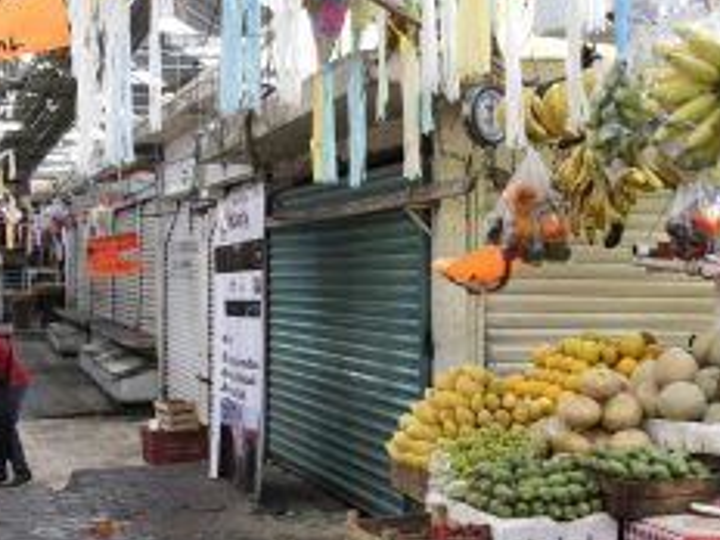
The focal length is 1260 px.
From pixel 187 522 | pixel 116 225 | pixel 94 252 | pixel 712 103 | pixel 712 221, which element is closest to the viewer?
pixel 712 103

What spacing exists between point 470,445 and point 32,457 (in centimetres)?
1023

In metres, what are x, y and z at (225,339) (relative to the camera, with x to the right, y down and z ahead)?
(-1.40, 0.72, 12.85)

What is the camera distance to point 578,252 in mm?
9455

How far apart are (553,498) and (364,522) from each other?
905 mm

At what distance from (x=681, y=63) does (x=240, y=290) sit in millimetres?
8409

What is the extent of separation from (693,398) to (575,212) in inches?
63.3

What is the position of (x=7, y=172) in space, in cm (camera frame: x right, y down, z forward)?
(-963, -267, 3370)

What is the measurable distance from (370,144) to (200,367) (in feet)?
22.6

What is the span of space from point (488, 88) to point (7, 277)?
140ft

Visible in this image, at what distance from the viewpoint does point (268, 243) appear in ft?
46.8

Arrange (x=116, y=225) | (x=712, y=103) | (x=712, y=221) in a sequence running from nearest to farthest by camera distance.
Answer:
(x=712, y=103)
(x=712, y=221)
(x=116, y=225)

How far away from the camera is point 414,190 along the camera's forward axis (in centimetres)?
984

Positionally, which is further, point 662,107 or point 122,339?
point 122,339

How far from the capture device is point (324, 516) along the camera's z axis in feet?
37.4

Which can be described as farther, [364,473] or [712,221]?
[364,473]

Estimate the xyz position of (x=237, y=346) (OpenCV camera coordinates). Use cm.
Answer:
(-123, 76, 1244)

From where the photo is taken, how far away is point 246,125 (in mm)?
12792

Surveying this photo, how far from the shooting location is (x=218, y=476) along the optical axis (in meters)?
13.2

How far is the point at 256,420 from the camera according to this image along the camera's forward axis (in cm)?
1203

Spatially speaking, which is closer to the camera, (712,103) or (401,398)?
(712,103)

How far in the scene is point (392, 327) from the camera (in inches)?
419

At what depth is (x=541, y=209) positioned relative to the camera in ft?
22.0
